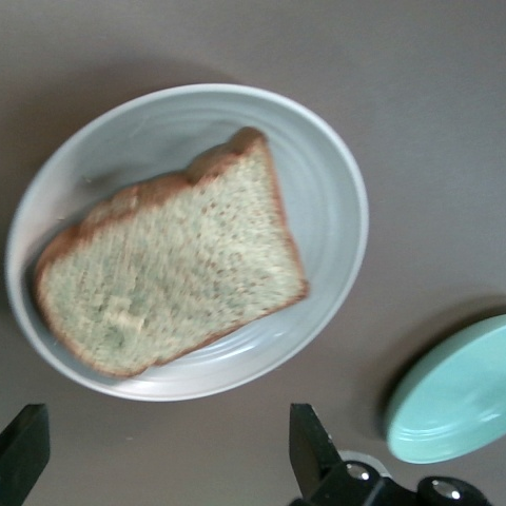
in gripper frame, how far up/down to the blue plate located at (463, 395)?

down 10.3 centimeters

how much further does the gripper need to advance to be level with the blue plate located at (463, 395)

24.8 centimeters

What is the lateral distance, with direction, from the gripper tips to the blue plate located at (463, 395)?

right 28.6 centimeters

